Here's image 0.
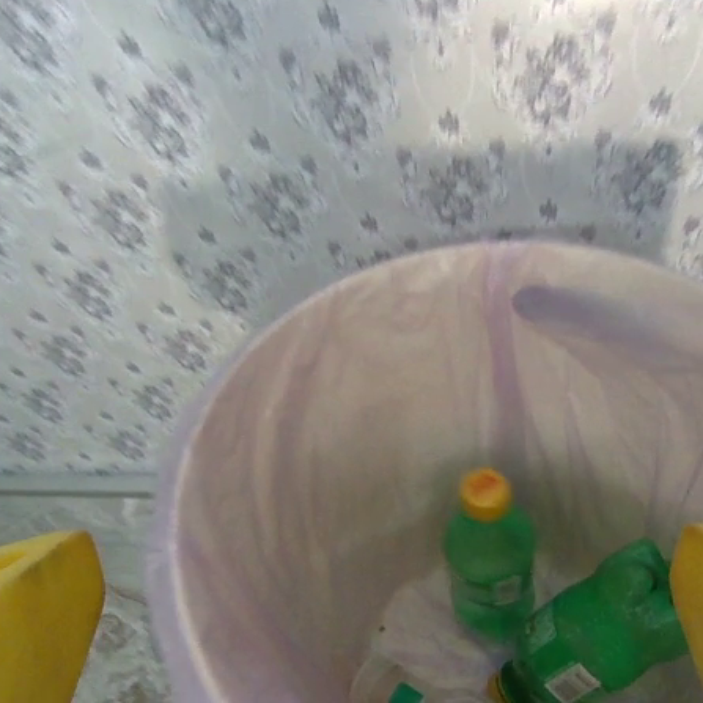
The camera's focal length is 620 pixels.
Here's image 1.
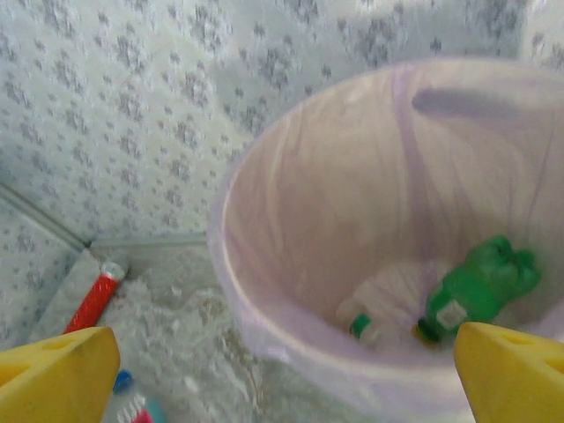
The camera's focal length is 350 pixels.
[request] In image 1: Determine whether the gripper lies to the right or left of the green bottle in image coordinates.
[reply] Left
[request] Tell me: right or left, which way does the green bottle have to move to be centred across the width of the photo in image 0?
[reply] Left
